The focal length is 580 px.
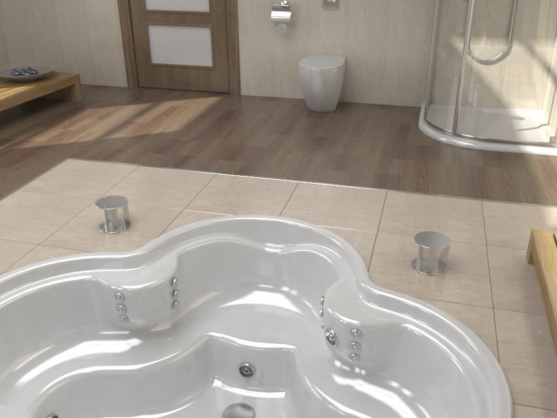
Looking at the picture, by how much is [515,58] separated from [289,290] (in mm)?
2003

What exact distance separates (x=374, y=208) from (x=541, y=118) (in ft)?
4.67

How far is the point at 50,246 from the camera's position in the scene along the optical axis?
2.68m

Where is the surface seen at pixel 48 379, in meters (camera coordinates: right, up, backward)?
(-0.97, -0.72, -2.46)

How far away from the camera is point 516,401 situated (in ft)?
5.86

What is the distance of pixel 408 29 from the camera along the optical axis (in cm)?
441

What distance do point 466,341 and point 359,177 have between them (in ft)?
4.90

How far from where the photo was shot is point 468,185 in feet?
10.7

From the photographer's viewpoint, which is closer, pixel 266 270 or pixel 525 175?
pixel 266 270

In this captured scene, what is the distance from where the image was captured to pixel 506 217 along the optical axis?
2.90 m

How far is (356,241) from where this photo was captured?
270 cm

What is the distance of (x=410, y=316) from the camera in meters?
2.24

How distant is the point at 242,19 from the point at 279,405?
3212 mm

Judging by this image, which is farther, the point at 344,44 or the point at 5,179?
the point at 344,44

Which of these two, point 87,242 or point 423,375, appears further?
point 87,242

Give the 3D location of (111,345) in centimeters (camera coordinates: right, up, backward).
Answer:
(-75, -61, -262)

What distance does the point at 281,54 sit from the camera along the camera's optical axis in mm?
4760

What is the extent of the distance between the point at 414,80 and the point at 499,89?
1.05 metres

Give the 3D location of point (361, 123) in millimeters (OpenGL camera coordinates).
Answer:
(618, 634, -4280)

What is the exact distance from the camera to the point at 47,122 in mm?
4338

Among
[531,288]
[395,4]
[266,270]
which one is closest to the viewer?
[531,288]

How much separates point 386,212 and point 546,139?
1.42m

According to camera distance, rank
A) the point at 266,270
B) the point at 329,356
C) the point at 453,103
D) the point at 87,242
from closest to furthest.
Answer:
the point at 329,356 < the point at 87,242 < the point at 266,270 < the point at 453,103
